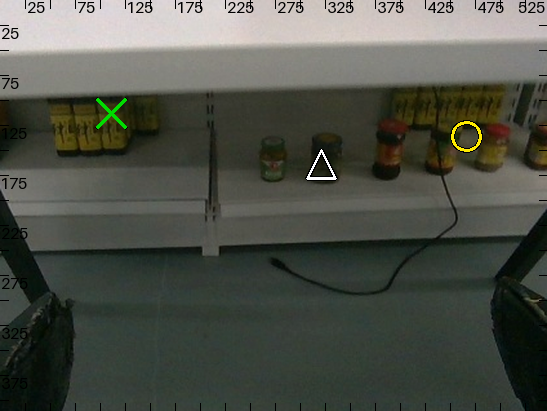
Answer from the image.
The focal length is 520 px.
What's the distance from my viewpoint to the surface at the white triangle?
123 centimeters
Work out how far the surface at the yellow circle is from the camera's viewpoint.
150 centimeters
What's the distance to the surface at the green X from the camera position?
125 centimeters
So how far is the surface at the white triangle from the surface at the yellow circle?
52 centimeters
